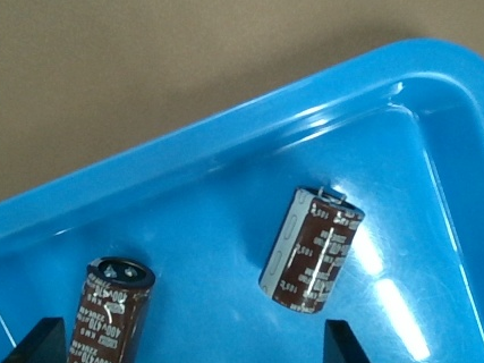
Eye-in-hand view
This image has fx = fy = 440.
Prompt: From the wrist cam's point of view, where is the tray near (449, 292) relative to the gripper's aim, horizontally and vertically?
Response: Right: 11.6 centimeters; up: 0.5 centimeters.

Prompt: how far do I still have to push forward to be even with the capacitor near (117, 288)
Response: 1.5 centimeters.

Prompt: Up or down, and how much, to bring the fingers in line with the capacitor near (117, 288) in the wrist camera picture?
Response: Up: 1.6 centimeters.

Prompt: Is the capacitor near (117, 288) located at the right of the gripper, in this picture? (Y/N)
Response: N.

